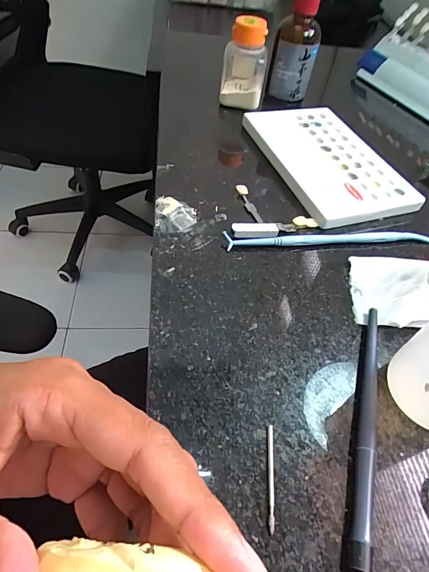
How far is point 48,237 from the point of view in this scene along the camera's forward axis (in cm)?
128.2

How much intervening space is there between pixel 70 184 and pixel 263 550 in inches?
59.81

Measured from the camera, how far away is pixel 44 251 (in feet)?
4.27

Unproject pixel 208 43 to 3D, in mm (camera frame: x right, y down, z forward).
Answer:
(-9, -370, 544)

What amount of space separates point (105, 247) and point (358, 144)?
1.12 m

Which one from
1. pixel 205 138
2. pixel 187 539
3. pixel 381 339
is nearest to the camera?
pixel 187 539

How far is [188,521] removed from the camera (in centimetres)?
9.0

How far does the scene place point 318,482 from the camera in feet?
0.52

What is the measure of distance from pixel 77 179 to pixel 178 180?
127.1cm

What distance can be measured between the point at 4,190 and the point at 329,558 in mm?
1403

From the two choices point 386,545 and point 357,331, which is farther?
point 357,331

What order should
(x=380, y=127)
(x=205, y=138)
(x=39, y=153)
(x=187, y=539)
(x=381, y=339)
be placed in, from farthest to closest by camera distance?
(x=39, y=153)
(x=380, y=127)
(x=205, y=138)
(x=381, y=339)
(x=187, y=539)

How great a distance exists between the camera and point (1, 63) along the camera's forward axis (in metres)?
1.00

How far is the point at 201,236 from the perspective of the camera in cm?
24.6

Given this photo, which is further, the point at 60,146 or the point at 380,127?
the point at 60,146

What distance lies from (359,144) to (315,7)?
13.5 cm

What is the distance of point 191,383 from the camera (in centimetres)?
18.0

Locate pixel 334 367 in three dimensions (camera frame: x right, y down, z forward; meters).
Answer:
(0.065, 0.044, 0.194)

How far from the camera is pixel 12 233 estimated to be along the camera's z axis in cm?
125.8

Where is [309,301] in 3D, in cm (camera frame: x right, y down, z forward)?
(5.9, 1.0, 22.1)

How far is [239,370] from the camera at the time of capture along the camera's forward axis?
0.614 ft

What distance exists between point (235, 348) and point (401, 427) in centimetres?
9.1

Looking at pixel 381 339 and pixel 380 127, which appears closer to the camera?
pixel 381 339
